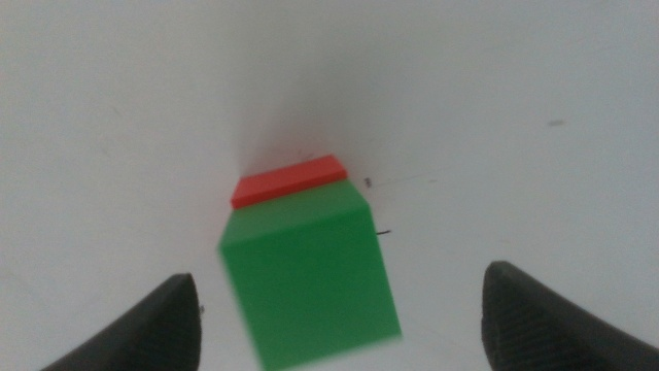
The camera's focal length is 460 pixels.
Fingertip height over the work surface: 0.125 meters
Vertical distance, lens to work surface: 0.235 meters
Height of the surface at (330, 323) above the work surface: 0.097 meters
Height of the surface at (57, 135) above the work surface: 0.000 meters
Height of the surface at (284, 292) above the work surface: 0.097 meters
